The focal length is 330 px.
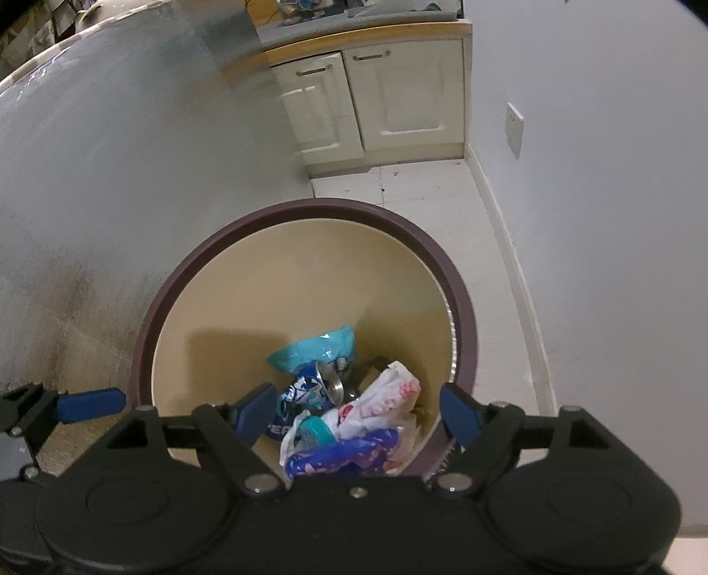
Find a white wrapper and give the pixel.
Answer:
[385,398]

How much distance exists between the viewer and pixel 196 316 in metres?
0.274

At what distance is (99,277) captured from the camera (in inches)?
9.98

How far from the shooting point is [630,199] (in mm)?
273

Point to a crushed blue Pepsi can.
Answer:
(305, 393)

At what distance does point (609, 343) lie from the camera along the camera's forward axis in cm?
35.8

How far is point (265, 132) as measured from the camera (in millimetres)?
668

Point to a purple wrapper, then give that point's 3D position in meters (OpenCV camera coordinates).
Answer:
(345, 455), at (-0.014, 0.132, 0.270)

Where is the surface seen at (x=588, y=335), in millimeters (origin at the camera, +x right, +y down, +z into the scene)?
(352, 45, 421)

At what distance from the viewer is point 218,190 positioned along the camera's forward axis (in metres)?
0.483

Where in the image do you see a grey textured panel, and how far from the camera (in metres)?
[110, 199], 0.265 metres

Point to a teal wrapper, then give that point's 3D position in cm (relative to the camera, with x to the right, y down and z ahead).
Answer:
(317,347), at (-5.4, 5.1, 39.7)

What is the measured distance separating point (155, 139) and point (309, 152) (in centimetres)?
75.9

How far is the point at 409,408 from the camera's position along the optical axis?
326mm

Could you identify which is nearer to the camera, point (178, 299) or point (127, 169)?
point (178, 299)

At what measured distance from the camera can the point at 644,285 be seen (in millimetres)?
272

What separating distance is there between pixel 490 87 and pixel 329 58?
44.4 cm

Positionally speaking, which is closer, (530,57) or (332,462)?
(332,462)

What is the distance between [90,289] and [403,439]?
340mm

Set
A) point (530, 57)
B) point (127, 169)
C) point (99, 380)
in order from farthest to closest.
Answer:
point (530, 57), point (127, 169), point (99, 380)

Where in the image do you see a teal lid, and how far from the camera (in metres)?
[317, 430], 0.334 metres

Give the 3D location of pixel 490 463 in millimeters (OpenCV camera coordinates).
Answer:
(28, 34, 61)

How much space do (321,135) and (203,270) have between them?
34.39 inches
